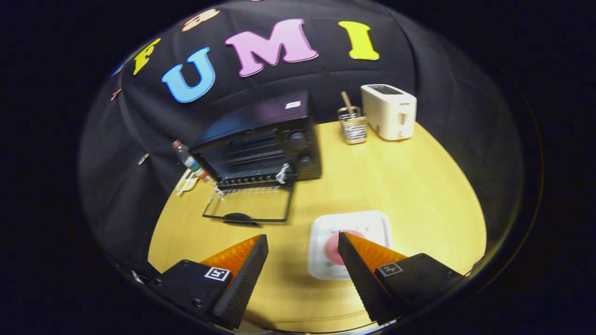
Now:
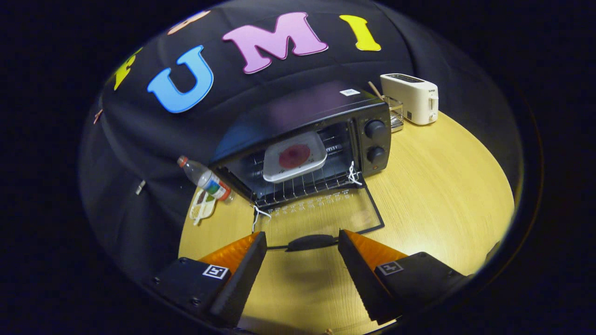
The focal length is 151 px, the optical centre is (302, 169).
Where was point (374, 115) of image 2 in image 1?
[298, 127]
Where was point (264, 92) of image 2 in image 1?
[255, 94]
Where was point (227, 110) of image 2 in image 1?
[223, 106]
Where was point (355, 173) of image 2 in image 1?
[285, 174]
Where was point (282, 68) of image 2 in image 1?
[273, 73]
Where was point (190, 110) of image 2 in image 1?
[193, 102]
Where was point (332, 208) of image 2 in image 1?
[267, 198]
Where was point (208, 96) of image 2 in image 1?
[209, 92]
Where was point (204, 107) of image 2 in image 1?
[205, 101]
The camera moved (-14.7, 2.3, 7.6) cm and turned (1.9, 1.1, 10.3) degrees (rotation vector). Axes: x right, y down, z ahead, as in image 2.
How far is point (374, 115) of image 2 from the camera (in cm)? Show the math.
In image 1: (298, 127)
Lens distortion: too large to triangulate
Depth by eye ~ 20.2 cm
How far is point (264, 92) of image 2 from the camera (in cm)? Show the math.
In image 1: (255, 94)
Lens distortion: too large to triangulate
Depth by eye ~ 53.4 cm
